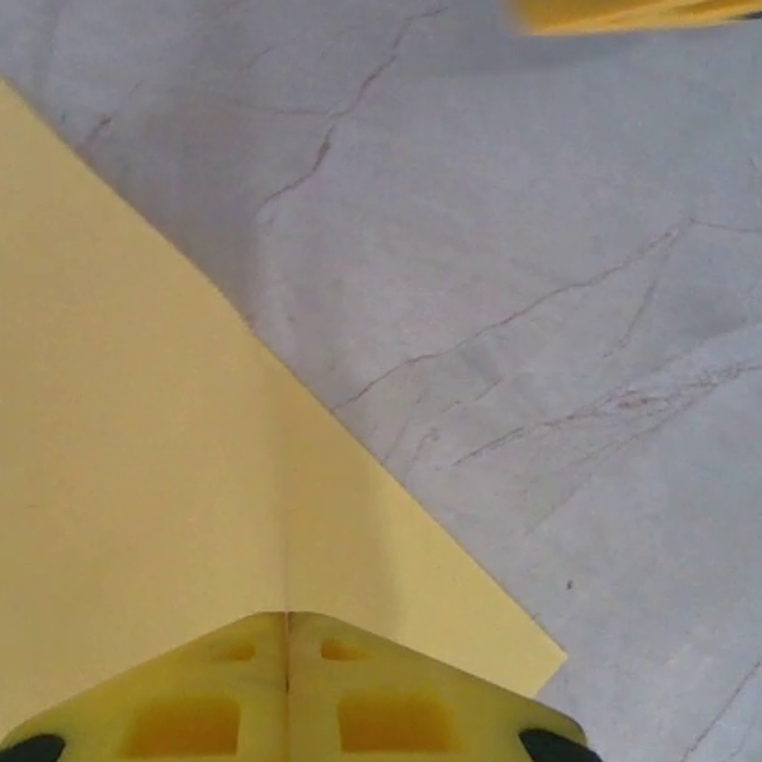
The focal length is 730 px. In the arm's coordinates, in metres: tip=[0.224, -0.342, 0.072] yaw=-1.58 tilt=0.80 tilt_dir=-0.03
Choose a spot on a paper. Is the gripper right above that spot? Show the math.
Paper: at (25, 424)
Going straight down, the gripper lands at: (279, 651)
Gap right in the image ≈ -0.054 m
Gap up in the image ≈ 0.046 m
Image right, in the arm's axes = (cos(yaw), sin(yaw)) = (cos(-1.58), sin(-1.58)) = (-0.009, -1.000)
Image up, in the arm's axes = (-sin(yaw), cos(yaw)) = (1.000, -0.009)
Move = gap right × image right + gap up × image up = -0.054 × (-0.009, -1.000) + 0.046 × (1.000, -0.009) = (0.046, 0.054) m
New position = tip + move = (0.224, -0.342) + (0.046, 0.054) = (0.270, -0.288) m
Distance to move = √(0.046² + 0.054²) = 0.071 m
Lined up (within 0.02 m)? 0.071 ≥ 0.02, so no
